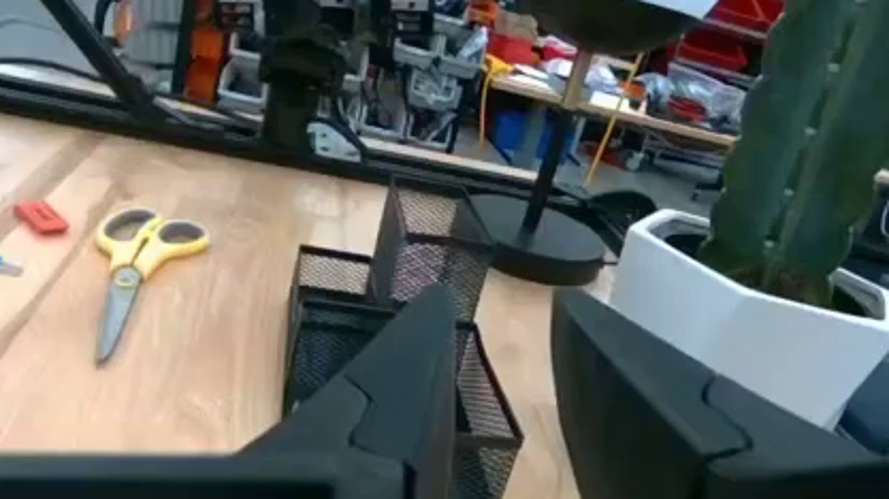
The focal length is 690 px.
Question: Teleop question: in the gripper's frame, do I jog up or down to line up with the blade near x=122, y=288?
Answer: The gripper should go down.

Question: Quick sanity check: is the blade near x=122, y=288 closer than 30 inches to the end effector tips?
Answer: yes

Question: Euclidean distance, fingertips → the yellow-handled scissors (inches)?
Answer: Around 17.2 inches, I'd say.

